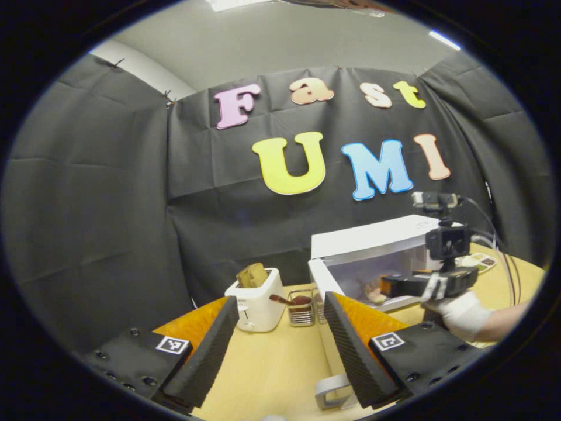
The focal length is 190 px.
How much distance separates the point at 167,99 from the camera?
36.81 inches

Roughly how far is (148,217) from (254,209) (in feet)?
1.640

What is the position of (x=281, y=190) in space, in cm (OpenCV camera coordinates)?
(0.4, -10.2, 84.9)

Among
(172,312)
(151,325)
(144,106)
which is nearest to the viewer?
(151,325)

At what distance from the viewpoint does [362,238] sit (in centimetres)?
48.7

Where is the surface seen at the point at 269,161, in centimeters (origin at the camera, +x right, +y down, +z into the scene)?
(-5.1, -26.6, 86.8)

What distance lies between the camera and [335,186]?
851 millimetres

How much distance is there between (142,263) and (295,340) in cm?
66.9

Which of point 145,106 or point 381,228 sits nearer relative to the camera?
point 381,228

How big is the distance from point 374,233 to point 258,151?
675 mm

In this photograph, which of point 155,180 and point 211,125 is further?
point 211,125

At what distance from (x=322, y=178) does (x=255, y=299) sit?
656 millimetres

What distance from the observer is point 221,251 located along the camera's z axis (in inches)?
33.14

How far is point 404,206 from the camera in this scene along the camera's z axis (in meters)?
0.808

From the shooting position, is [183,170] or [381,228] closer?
[381,228]

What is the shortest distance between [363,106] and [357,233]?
2.863 feet

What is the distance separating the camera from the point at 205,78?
1.887m

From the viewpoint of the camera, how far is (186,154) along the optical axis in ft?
2.922

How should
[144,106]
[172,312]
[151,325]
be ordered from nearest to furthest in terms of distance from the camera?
[151,325] → [172,312] → [144,106]

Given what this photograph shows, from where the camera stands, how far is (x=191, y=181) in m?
0.859

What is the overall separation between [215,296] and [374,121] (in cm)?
139.5

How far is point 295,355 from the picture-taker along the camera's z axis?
1.141 feet

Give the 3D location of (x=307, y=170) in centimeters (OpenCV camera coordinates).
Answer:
(13.2, -22.0, 87.7)
